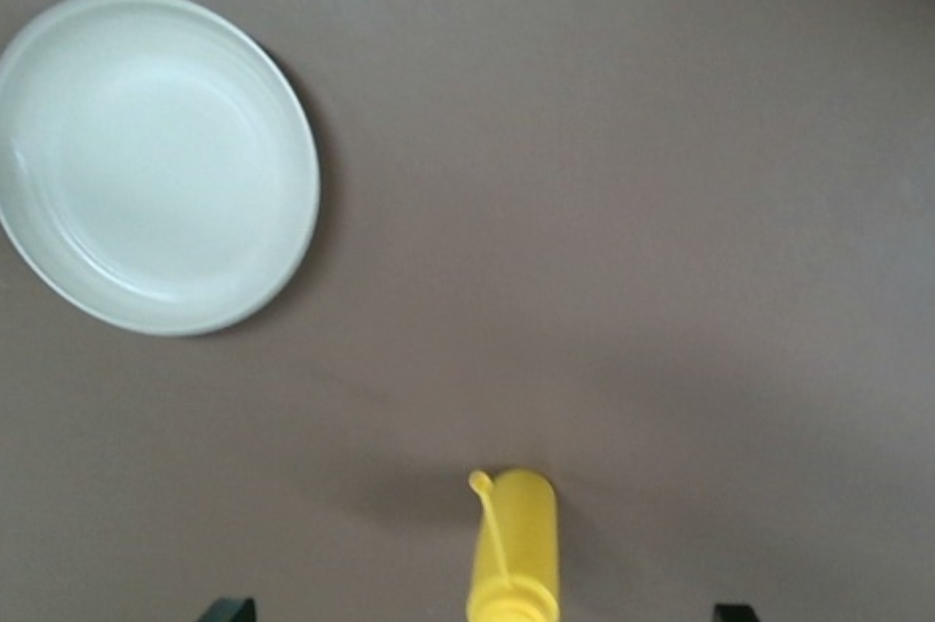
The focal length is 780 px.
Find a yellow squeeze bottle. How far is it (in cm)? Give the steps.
Pixel: (514, 566)
Endpoints: (472, 573), (558, 573)
Size in the image = 558 - 472 = 86 px
True size ≈ 4.7 cm
Distance from the camera = focal length × true size / size in the image = 780 × 4.7 / 86 = 42.6 cm
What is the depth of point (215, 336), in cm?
50.9
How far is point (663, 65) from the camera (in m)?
0.47
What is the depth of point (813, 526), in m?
0.54
